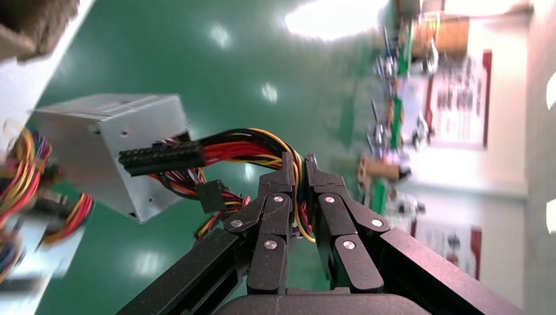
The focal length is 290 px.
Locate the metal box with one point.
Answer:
[108, 151]

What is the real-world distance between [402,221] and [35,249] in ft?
19.825

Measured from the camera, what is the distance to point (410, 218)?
5.593 metres

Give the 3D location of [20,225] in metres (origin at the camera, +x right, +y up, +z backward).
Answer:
(-0.308, -0.077, -0.336)

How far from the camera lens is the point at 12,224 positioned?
0.324 metres

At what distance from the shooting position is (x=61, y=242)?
1.279ft

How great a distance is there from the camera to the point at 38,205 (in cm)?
36.0

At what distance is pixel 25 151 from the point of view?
0.373 m

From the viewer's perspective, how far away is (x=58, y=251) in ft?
1.277

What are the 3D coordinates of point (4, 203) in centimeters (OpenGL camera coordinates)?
(-31.4, -4.9, -32.3)

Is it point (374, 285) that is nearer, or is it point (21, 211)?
point (374, 285)

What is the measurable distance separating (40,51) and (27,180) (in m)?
0.169

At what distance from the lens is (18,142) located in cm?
37.5

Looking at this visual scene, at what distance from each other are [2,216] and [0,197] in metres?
0.026

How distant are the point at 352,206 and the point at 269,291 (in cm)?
5.1

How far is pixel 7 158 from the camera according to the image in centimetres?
35.6
